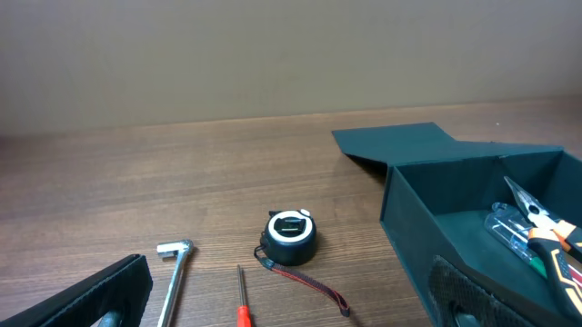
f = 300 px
Relative to the gripper, how far over to the left or right is the orange-and-black pliers? Tell me briefly.

Close to 232 millimetres right.

Looking down the gripper's axis, how far ahead of the tips is the orange-and-black pliers? Tell me briefly.

About 133 millimetres.

